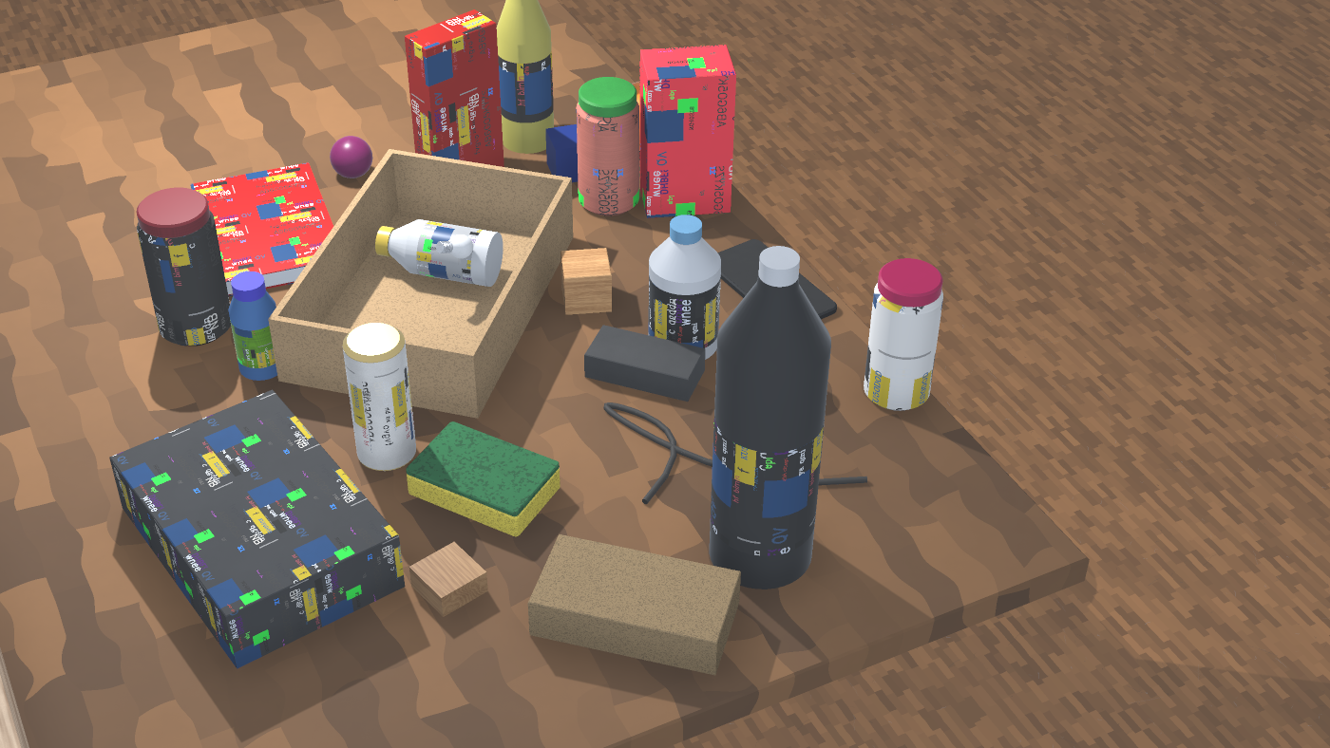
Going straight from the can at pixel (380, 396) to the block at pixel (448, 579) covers 0.6 feet.
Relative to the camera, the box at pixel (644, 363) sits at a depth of 5.5 feet.
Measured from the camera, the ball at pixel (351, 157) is 6.3 feet away.
